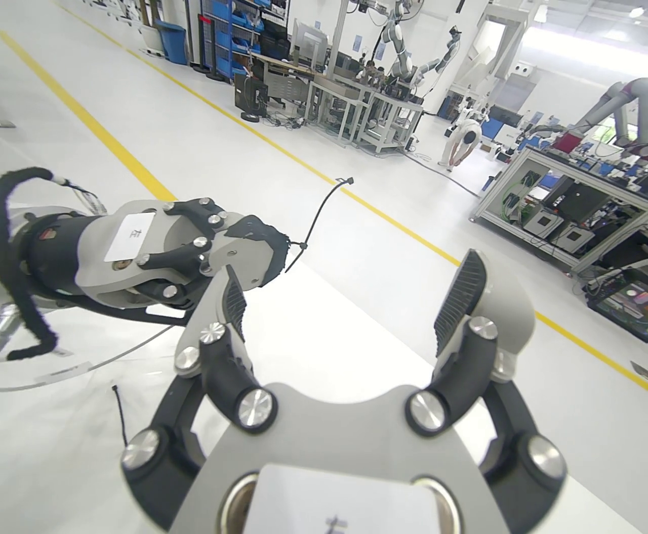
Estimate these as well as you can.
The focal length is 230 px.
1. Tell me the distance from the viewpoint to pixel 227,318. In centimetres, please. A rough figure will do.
9 centimetres
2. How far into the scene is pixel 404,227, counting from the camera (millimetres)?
2246 millimetres
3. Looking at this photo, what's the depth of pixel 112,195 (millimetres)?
1398 millimetres
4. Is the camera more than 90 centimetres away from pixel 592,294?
Yes
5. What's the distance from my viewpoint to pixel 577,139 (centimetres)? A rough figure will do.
230 centimetres
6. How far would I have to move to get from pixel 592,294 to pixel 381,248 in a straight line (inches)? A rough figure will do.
85 inches
